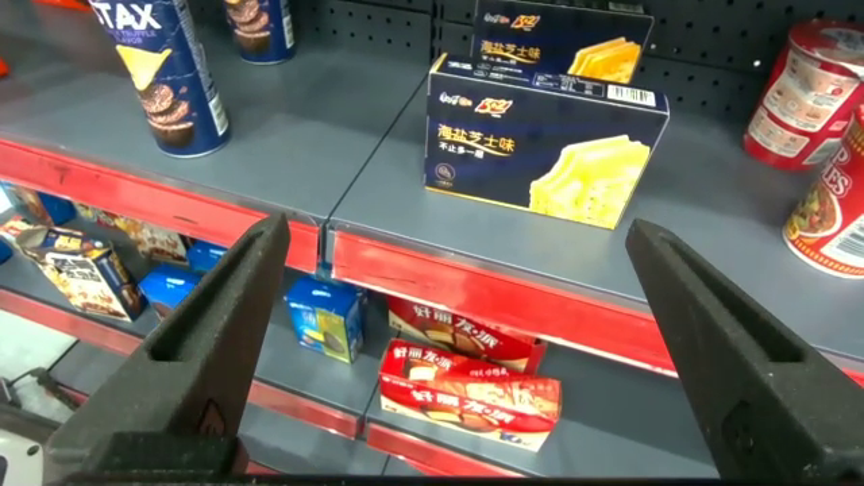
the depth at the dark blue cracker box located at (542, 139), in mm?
Somewhere near 335 mm.
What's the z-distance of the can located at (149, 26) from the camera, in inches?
The camera is 12.4 in from the can located at (149, 26).
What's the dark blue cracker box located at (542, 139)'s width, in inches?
It measures about 4.3 in.
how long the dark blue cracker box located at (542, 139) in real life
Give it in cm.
16.8 cm end to end.
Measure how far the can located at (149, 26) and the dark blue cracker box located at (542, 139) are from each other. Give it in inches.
Looks like 11.8 in.
